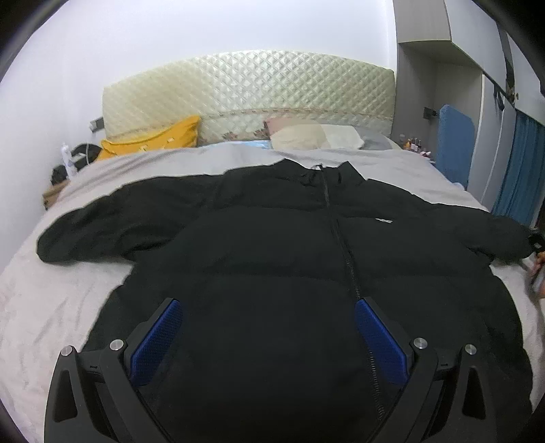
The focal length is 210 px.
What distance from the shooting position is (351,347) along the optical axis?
153 mm

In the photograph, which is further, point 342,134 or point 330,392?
point 342,134

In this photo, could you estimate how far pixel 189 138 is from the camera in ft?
2.753

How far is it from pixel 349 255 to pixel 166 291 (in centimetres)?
22.1

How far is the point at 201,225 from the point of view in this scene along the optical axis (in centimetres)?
29.6

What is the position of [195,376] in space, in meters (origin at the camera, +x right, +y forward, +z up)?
(-0.060, 0.133, -0.112)

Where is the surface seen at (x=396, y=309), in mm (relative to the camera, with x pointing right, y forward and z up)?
(127, 176, -73)

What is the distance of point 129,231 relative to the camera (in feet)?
0.937

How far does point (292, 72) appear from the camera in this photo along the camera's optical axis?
0.829 meters

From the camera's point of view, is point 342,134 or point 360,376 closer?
point 360,376

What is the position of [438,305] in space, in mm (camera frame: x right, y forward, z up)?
(189, 171, -77)

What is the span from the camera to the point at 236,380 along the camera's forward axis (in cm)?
13.3

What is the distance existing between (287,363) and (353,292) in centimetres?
10.2

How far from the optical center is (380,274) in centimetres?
22.0

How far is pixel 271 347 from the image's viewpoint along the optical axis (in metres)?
0.157

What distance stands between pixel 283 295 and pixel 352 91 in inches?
46.30

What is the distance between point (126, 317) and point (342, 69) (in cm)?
129.1

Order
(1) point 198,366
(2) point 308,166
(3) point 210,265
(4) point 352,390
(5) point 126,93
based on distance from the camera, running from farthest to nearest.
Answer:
(5) point 126,93, (2) point 308,166, (3) point 210,265, (1) point 198,366, (4) point 352,390

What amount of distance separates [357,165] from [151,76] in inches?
44.19

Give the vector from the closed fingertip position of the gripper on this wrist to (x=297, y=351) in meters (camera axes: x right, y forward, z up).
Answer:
(0.022, 0.023, -0.059)

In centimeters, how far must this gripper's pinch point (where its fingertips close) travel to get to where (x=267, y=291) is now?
7.9

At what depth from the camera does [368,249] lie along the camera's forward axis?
259mm

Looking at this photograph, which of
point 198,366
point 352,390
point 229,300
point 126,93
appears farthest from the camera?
point 126,93

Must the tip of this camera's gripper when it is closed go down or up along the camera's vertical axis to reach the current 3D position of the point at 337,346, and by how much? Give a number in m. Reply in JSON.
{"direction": "down", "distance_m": 0.058}

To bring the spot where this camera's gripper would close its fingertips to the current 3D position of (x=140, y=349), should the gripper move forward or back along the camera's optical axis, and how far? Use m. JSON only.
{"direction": "back", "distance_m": 0.067}

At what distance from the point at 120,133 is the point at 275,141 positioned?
3.006 feet

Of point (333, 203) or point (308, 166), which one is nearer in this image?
point (333, 203)
